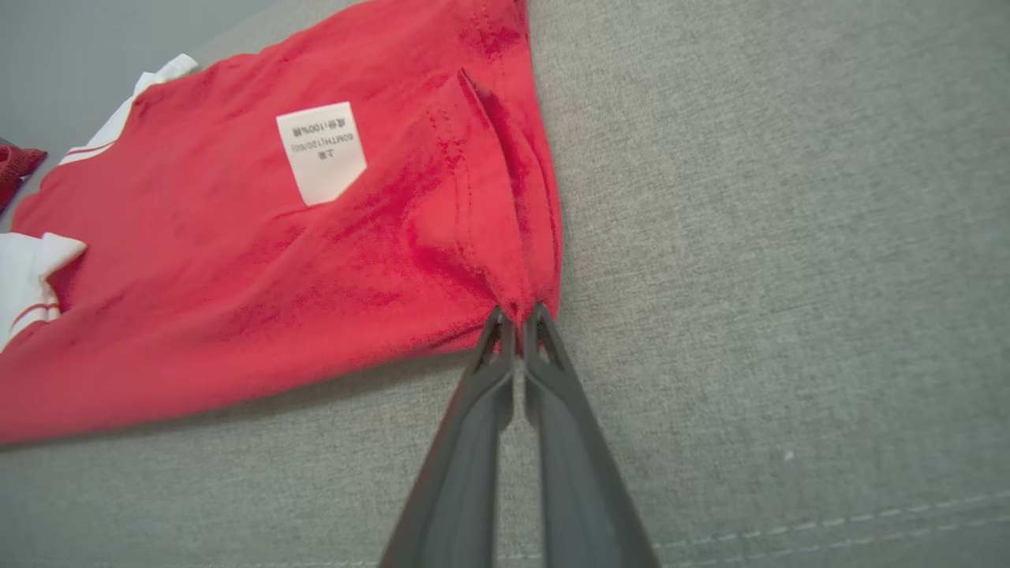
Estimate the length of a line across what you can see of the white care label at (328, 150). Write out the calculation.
Real size ≈ 2.6 cm
Opposite edges: (289, 162), (360, 142)
Size in the image = √((360 - 289)² + (162 - 142)²) = 74 px
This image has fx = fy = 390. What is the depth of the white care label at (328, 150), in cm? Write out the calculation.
Depth = focal length · real size / size in the image = 390 · 2.6 / 74 = 13.7 cm
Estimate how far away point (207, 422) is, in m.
0.150
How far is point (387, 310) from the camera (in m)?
0.133
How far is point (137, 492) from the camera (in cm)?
15.5
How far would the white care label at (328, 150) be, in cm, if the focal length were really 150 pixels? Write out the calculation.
Depth = focal length · real size / size in the image = 150 · 2.6 / 74 = 5.3 cm
